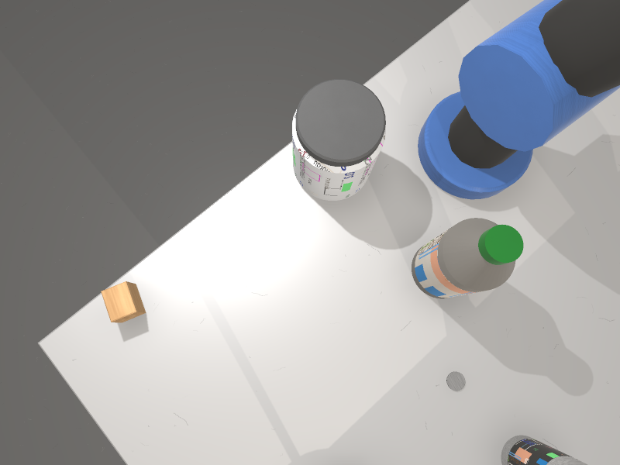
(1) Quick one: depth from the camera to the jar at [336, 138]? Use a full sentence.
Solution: From the viewpoint of this photo, the jar at [336, 138] is 397 millimeters away.
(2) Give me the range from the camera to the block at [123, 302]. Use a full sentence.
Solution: The estimated depth of the block at [123, 302] from the camera is 447 millimeters.
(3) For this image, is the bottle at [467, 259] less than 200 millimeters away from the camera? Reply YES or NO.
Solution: NO.
